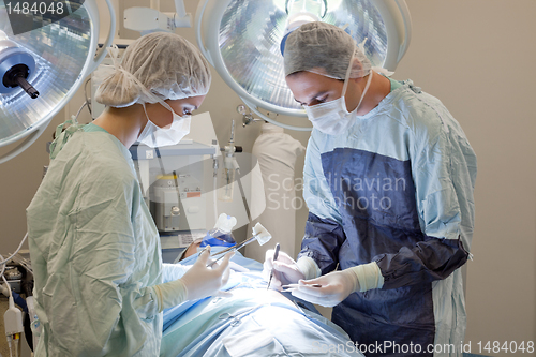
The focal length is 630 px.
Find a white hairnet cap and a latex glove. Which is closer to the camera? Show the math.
White hairnet cap: pixel (155, 72), depth ≈ 143.2 cm
Latex glove: pixel (339, 284), depth ≈ 158.8 cm
Comparison: 143.2 < 158.8
Closer to the camera: white hairnet cap
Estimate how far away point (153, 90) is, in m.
1.439
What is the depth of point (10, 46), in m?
1.157
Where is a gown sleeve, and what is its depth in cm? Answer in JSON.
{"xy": [437, 206], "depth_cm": 155.4}
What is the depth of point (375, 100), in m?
1.667
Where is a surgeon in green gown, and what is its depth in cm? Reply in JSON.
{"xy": [114, 213], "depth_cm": 130.1}
